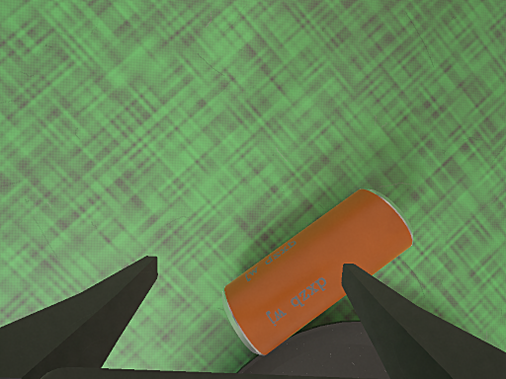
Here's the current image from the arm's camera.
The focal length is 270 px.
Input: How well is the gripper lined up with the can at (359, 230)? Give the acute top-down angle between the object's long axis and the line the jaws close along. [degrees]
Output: 37
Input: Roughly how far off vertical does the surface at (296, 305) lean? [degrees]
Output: 88
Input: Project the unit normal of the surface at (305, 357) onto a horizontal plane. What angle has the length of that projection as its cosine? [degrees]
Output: 89
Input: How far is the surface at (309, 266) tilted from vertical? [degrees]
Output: 61
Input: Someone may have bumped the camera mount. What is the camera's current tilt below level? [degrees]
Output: 84
